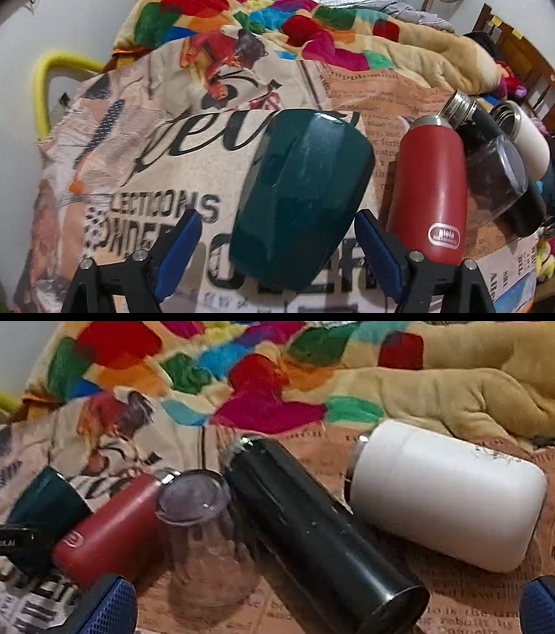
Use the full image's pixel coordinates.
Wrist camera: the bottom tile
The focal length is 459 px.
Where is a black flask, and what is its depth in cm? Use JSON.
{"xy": [323, 542], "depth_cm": 28.7}
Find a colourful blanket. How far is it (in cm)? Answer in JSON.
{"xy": [338, 354], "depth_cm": 80.6}
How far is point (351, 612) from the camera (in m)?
0.253
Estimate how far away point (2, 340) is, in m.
1.338
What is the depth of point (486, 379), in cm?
63.9
